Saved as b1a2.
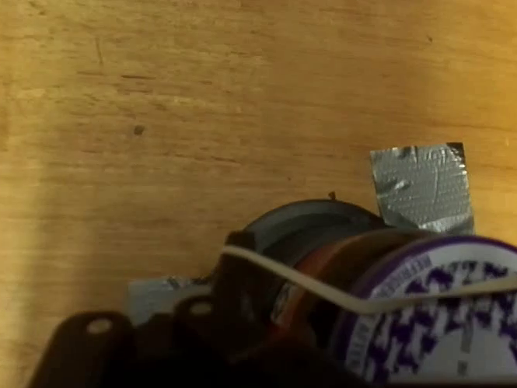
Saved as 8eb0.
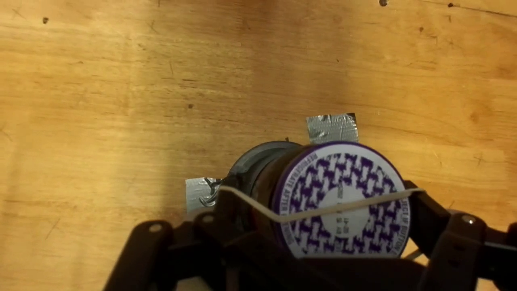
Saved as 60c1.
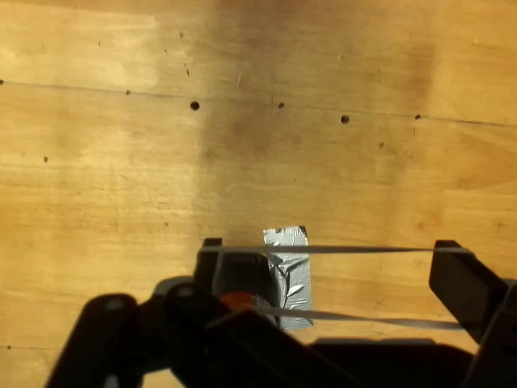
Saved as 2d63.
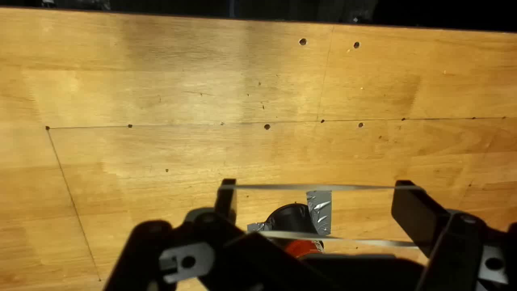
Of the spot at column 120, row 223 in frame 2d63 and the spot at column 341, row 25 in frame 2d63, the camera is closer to the spot at column 341, row 25 in frame 2d63.
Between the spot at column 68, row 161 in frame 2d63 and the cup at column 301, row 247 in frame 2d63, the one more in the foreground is the spot at column 68, row 161 in frame 2d63.
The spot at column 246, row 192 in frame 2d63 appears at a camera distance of 51.2 cm.
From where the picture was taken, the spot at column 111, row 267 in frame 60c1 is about 44.7 cm away.
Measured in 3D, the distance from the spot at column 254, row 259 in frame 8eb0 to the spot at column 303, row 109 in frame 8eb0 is 20.8 cm.
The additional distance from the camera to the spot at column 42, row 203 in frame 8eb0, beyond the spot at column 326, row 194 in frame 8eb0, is 10.3 cm.
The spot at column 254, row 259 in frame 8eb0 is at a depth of 8.5 cm.
